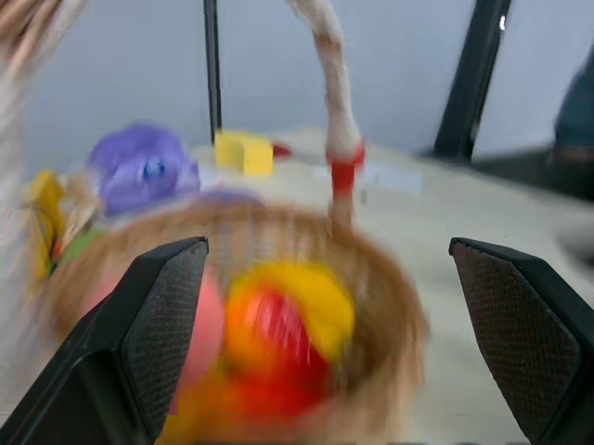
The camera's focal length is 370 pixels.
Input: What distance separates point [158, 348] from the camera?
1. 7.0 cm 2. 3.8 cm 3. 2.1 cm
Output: 1.
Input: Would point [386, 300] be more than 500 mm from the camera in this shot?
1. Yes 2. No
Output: 2.
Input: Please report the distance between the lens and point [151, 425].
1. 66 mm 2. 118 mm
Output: 1.
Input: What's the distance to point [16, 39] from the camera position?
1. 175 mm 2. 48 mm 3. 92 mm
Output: 3.
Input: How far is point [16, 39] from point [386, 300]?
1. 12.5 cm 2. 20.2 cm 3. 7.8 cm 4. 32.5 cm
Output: 2.
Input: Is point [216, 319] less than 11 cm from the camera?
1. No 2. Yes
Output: 1.
